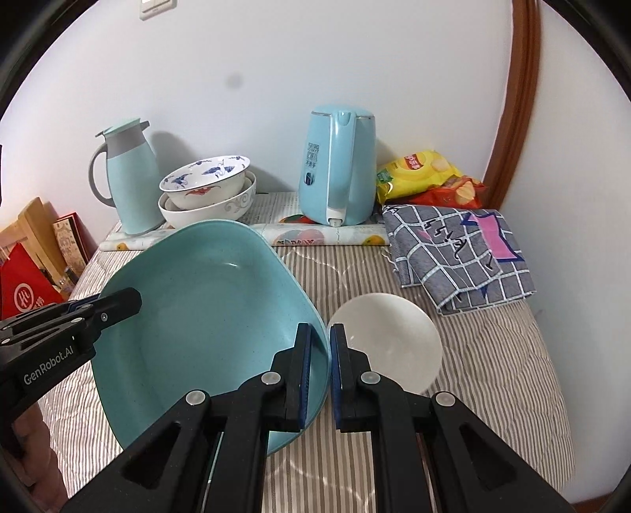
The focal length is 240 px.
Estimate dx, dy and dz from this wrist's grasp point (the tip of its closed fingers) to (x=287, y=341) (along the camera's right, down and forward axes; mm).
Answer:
(-20, 5, 5)

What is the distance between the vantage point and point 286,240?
38.5cm

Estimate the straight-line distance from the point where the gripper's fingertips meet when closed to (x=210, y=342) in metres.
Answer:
0.073

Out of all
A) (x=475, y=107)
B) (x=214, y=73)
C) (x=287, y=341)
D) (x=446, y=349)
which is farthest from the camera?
(x=475, y=107)

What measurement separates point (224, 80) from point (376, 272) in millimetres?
470

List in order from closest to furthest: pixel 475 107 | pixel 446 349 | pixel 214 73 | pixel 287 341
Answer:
pixel 287 341, pixel 446 349, pixel 214 73, pixel 475 107

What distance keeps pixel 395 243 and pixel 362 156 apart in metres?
0.146

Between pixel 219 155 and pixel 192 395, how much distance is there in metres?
0.524

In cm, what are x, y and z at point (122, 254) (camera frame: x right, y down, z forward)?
(-40.6, -3.0, 37.6)

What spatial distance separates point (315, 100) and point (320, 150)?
0.159m

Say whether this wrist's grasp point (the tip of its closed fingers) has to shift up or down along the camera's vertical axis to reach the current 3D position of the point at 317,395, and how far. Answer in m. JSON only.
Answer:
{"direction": "down", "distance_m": 0.025}

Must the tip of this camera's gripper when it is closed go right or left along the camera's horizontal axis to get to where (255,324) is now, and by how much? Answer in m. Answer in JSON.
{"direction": "left", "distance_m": 0.041}

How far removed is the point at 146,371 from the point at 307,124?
48.8 centimetres

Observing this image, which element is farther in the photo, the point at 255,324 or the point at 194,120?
the point at 194,120

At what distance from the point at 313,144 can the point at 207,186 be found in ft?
0.596

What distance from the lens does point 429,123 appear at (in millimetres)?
431

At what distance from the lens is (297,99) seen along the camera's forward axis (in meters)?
0.394

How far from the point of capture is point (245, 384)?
71 millimetres

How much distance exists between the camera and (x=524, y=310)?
0.318m

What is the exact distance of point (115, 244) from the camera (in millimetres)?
374

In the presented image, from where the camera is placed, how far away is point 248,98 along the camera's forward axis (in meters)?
0.381

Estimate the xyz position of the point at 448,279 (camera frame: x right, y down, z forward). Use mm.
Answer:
(163, 14, 281)

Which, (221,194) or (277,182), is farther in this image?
(277,182)

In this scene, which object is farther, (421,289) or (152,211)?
(152,211)

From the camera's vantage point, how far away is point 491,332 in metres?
0.291

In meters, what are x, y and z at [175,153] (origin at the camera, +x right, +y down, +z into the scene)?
(-0.332, -0.264, 0.438)

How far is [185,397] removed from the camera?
63 mm
